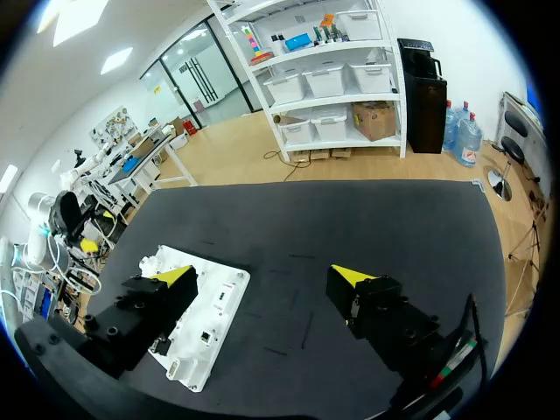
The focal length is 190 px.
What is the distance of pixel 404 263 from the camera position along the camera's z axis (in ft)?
0.684

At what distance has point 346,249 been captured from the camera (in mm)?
267

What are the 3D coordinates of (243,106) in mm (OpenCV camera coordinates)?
(-469, -1738, 2908)

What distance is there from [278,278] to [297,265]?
3.7 centimetres

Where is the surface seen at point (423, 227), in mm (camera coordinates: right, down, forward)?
(250, 36, 226)

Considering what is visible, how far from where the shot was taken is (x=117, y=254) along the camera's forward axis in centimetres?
53.2

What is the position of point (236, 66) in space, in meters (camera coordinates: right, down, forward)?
(-0.541, -2.224, 2.335)

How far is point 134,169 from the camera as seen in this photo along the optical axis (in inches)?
53.78

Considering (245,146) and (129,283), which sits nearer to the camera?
(129,283)

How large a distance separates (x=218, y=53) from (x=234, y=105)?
3.429 feet

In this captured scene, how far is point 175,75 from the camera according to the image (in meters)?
2.568

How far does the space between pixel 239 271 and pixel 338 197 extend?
23.0 cm

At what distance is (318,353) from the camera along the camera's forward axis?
0.180 metres

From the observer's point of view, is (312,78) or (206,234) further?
(312,78)

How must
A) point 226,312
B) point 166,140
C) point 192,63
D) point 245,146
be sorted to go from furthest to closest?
point 192,63, point 245,146, point 166,140, point 226,312

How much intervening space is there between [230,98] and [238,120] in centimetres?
44.5

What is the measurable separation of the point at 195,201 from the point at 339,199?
406 millimetres

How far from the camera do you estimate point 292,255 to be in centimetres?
29.9

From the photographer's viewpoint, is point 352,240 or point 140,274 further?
point 140,274

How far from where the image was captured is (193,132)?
3.515 meters

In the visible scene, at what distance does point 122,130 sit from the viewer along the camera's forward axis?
8.780 feet

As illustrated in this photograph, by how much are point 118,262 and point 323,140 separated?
5.169ft

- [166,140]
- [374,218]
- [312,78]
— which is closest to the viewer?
[374,218]
